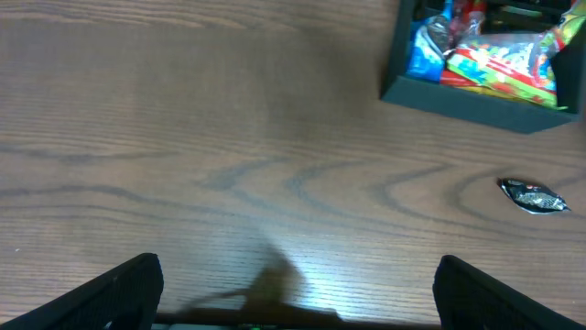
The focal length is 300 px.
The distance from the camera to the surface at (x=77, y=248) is 37.8 cm.
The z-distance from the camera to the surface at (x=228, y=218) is 38.2 cm.
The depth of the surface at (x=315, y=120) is 39.7 cm.
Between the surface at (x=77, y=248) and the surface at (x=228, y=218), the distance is 19.8 cm.
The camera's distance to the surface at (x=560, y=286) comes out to 37.0 cm.
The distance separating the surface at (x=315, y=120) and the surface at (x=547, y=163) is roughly 31.1 cm.
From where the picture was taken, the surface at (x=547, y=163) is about 38.9 cm away.
